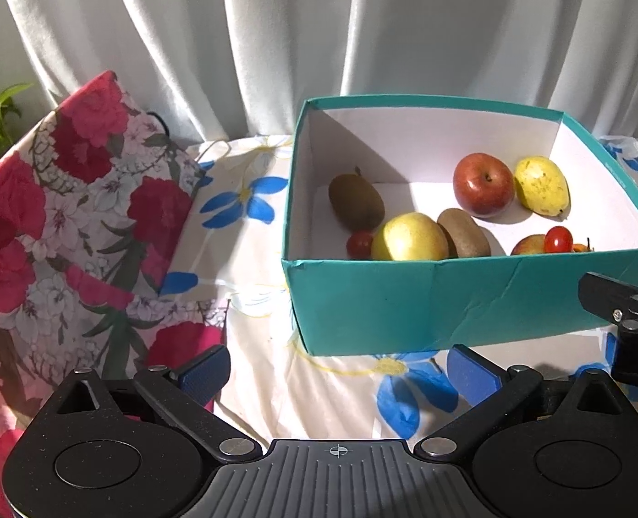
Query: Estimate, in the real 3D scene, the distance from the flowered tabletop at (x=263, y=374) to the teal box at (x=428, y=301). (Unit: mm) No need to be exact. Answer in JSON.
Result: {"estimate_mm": 133}
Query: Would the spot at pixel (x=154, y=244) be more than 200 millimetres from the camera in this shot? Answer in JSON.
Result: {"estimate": true}
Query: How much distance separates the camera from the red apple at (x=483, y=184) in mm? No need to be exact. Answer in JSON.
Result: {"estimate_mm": 296}
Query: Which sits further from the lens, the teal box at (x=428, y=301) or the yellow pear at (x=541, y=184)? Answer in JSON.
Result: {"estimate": "yellow pear"}
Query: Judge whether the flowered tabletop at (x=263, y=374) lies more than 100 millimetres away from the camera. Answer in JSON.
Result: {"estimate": true}
